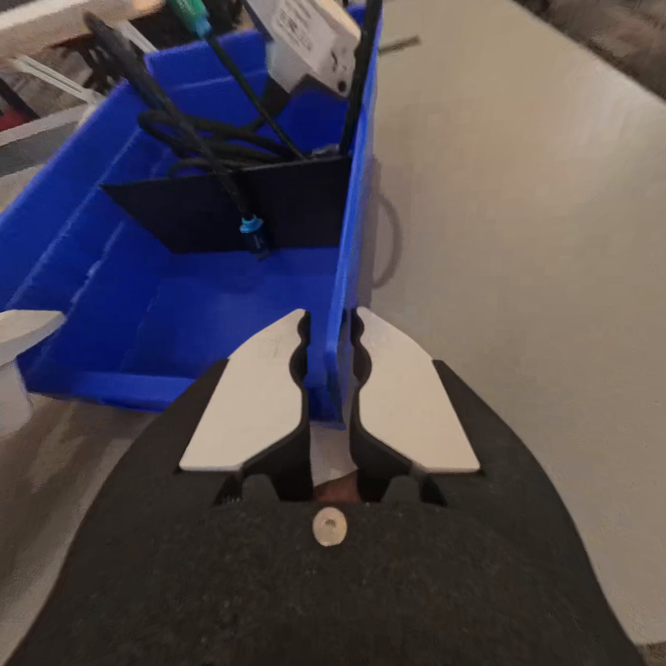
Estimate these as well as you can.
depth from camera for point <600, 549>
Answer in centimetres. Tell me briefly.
The camera sees point <600, 549> at a depth of 12.7cm.
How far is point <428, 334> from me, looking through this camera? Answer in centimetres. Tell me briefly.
In this image, the depth of point <428, 334> is roughly 18.9cm.
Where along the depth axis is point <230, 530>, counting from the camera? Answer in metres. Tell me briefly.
The estimated depth of point <230, 530> from the camera is 0.048m.
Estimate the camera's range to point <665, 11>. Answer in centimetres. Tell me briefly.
The camera is separated from point <665, 11> by 141.2cm.
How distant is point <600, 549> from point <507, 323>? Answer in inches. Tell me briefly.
Measured point to point, point <507, 323> and point <600, 549> are 4.7in apart.
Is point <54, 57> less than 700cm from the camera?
yes
